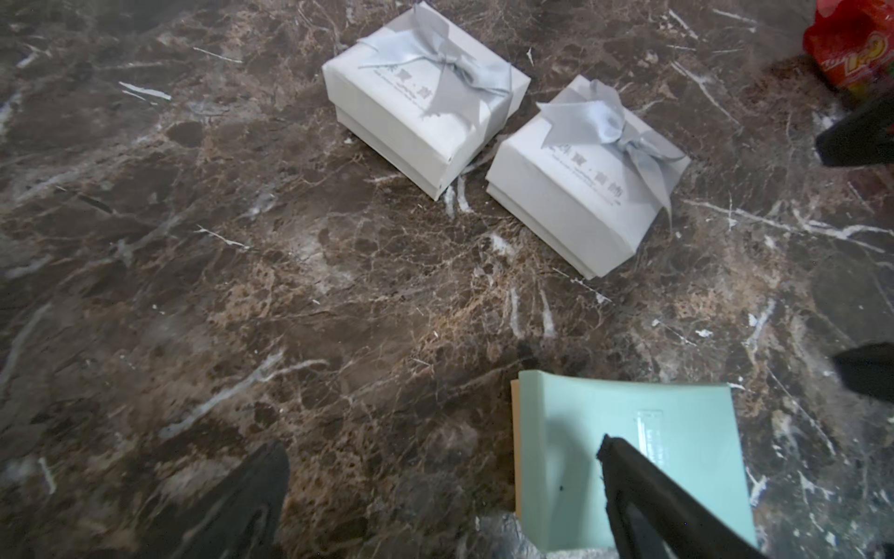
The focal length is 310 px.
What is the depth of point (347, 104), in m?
0.153
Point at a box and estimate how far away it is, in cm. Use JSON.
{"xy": [575, 191], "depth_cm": 13.9}
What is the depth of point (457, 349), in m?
0.143
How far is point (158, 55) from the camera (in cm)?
17.4
